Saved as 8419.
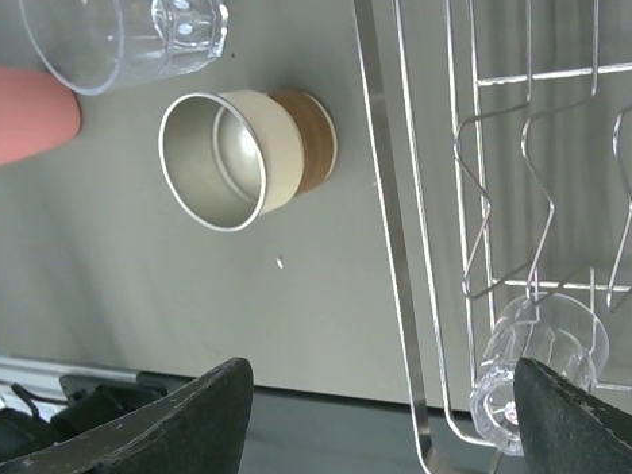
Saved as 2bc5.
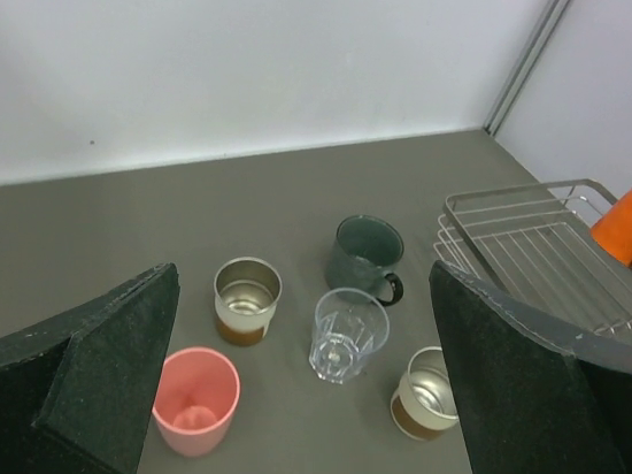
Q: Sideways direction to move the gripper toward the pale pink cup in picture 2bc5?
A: left
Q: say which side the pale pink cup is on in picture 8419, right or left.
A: left
